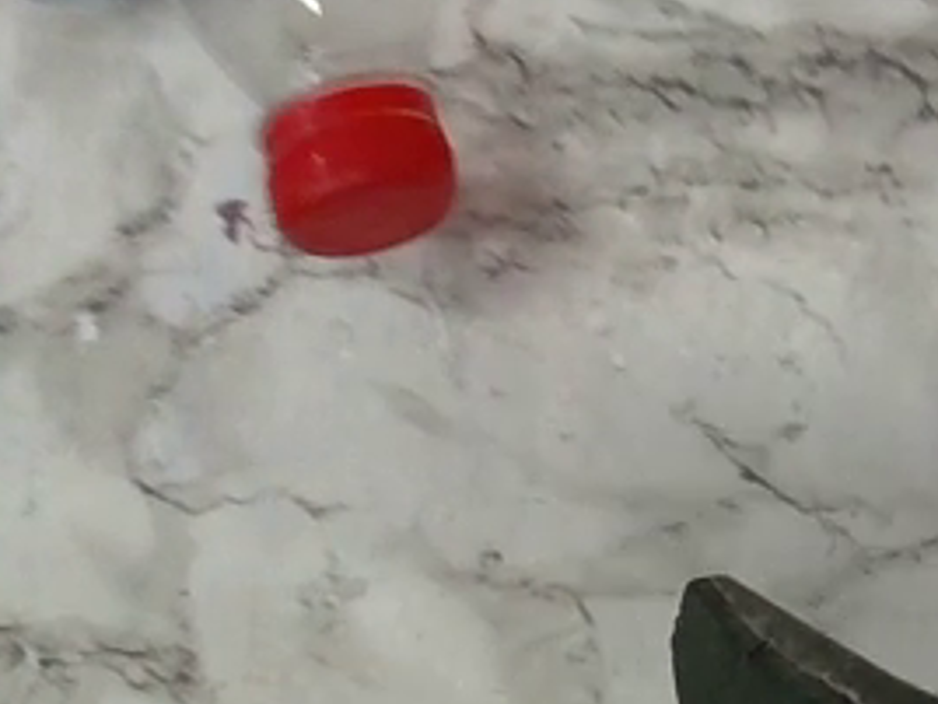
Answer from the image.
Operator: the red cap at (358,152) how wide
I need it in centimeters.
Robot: My estimate is 3.0 cm.
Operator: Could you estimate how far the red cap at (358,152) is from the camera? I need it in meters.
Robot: Roughly 0.225 m.
